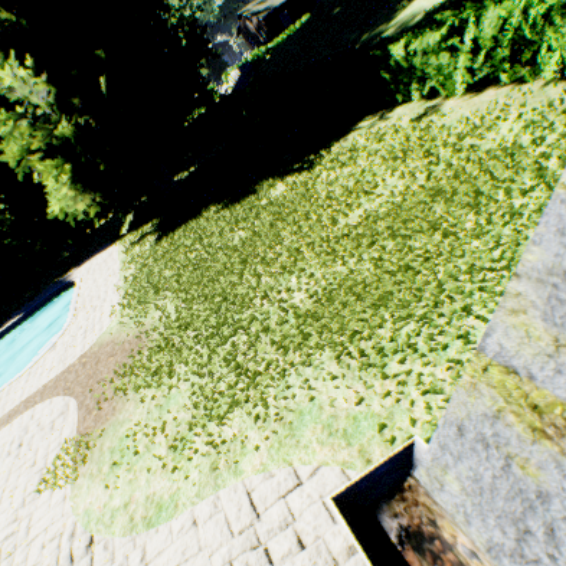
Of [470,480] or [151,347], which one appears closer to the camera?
[470,480]

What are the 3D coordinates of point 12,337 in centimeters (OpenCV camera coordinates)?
(-1533, 310, 2393)

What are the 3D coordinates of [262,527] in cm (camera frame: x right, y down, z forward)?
(-25, 293, 525)

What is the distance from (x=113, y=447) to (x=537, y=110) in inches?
419

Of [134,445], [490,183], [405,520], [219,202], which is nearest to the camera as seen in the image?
[405,520]

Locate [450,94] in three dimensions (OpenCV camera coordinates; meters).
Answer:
(4.41, -5.06, 14.06)

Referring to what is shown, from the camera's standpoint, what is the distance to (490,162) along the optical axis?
950 cm

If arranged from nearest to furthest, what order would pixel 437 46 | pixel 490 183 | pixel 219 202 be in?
pixel 490 183 → pixel 437 46 → pixel 219 202

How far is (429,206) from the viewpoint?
932 cm

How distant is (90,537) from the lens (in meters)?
6.53

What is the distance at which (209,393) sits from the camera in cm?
807

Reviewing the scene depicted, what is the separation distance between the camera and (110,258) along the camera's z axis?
22.5 metres

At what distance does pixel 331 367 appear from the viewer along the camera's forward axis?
7039mm

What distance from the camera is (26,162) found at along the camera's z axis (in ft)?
68.2

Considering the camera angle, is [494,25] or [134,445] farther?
[494,25]

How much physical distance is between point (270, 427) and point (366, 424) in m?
1.51

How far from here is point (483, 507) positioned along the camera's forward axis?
0.83 metres

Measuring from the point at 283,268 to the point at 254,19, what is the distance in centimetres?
6312

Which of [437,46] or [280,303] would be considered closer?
[280,303]

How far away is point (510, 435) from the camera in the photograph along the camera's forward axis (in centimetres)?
83

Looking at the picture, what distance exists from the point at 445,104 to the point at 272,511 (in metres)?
11.9

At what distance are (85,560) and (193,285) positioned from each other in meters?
7.75

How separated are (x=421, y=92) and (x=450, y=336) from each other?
35.1 feet
